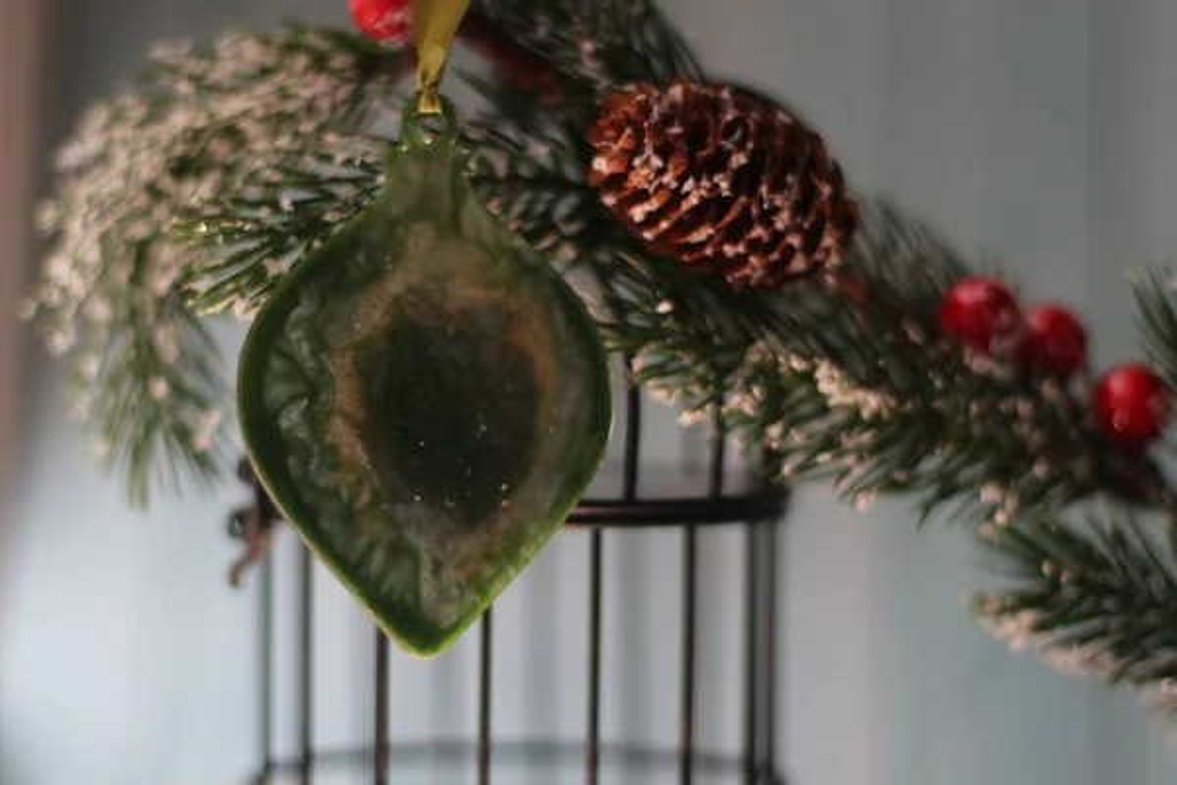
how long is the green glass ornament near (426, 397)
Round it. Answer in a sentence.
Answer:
It's 9 centimeters long.
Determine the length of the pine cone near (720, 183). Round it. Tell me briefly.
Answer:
Probably 5 centimeters.
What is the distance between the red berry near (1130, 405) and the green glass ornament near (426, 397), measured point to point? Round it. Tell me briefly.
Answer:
approx 14 centimeters
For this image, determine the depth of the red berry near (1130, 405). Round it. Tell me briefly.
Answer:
Maybe 32 centimeters.
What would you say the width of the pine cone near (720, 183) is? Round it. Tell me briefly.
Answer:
3 centimeters
